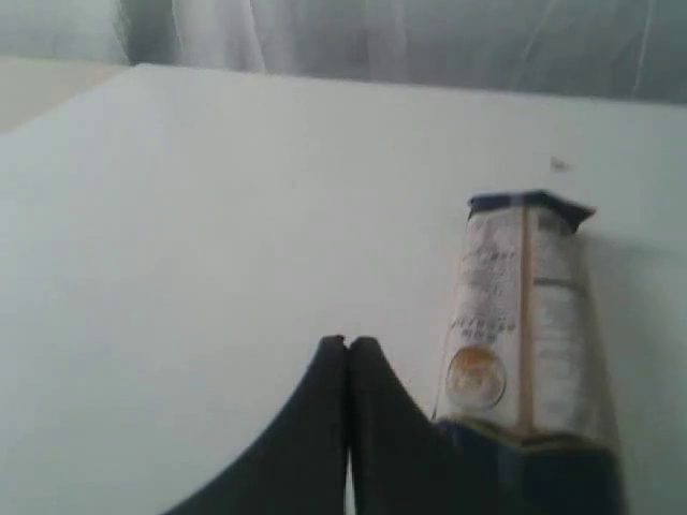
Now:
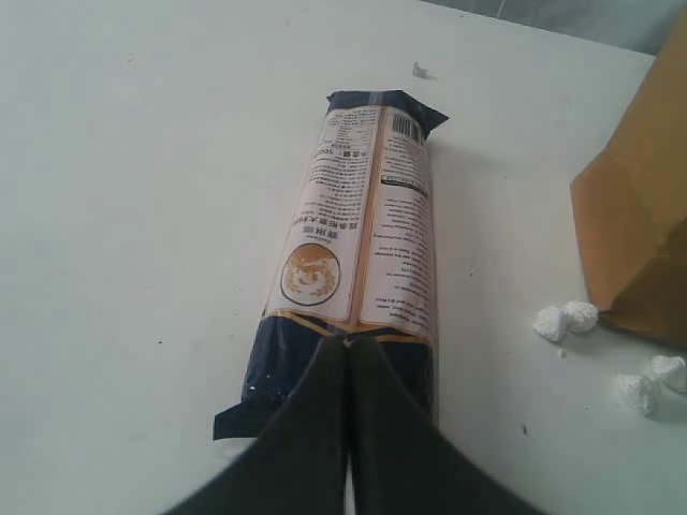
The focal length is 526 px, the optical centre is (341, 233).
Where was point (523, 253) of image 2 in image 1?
out of view
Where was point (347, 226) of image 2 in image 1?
[505, 329]
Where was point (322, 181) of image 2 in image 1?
[474, 285]
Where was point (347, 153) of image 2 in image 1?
[495, 256]
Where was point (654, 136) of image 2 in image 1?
out of view
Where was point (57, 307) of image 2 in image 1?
[252, 412]
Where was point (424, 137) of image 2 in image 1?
[572, 233]
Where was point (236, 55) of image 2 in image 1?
[379, 172]
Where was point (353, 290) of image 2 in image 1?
[521, 394]
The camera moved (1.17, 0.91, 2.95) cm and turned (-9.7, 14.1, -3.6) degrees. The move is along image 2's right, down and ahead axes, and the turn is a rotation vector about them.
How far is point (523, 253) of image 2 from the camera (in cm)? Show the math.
Match in image 1: out of view, so can't triangulate
Depth ≈ 35.7 cm
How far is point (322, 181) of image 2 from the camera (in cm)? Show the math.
Match in image 1: (474, 285)
Lens distortion: small
Without the rotation = (474, 285) rotated by (9.7, -14.1, 3.6) degrees = (341, 199)
Parallax in x = 341 − 322 = 19 px
Pixels from centre = 341 − 341 = 0 px
Depth = (focal length × move right − pixels from centre × move ahead) / parallax = (526 × 1.17 − 0 × 2.95) / 19 = (615.42 − 0) / 19 = 615.42 / 19 = 32.4 cm
